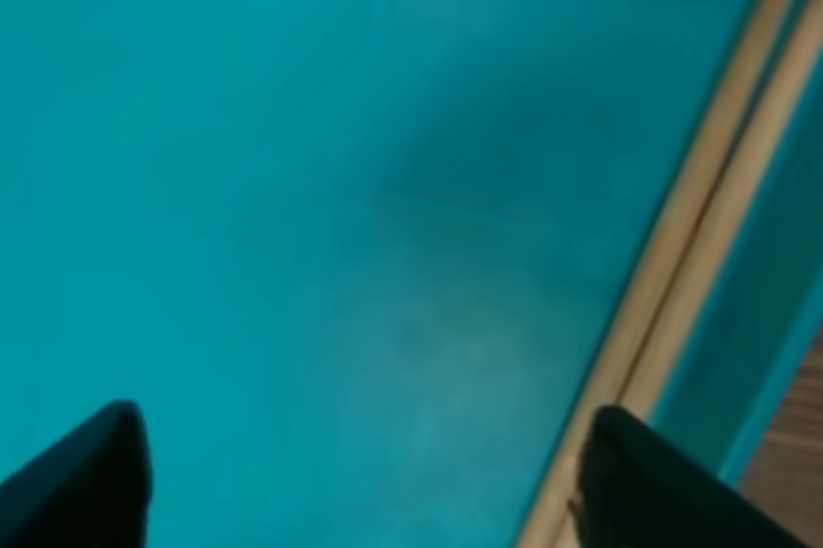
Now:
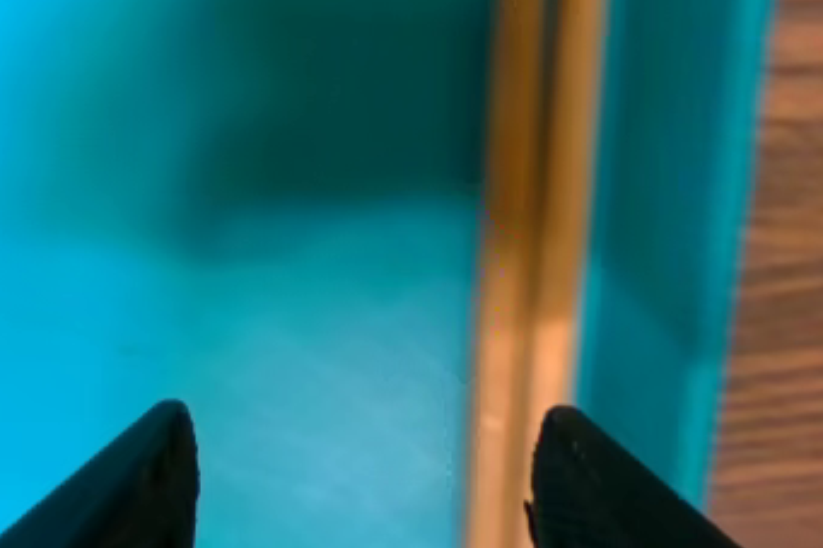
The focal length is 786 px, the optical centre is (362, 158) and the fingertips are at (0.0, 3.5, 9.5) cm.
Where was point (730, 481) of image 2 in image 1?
[781, 441]
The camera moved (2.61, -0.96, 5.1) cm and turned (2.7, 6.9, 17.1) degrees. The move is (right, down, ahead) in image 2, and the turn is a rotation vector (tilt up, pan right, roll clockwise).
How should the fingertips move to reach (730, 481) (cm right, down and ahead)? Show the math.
In image 1: (781, 441)
Lens distortion: small
Without the rotation = (781, 441) rotated by (-2.7, -6.9, -17.1) degrees = (738, 348)
Shift in y = 348 - 481 = -133 px
Pixels from centre = 348 - 158 = 190 px
Depth = (focal length * move down - pixels from centre * move ahead) / shift = (786 * (-0.96) - 190 * 5.1) / (-133) = (-754.56 - 969) / (-133) = -1723.56 / (-133) = 13.0 cm
Right of the camera = (x - centre x) * depth / focal length = (730 - 362) * 13.0 / 786 = 6.1 cm
Down from the camera = (y - centre y) * depth / focal length = (481 - 158) * 13.0 / 786 = 5.3 cm
From the fingertips = (right, down, depth) - fingertips = (6.1, 5.3, 13.0) - (0.0, 3.5, 9.5) = (6.1, 1.8, 3.5) cm
Would closing now pinch that exact spot? no
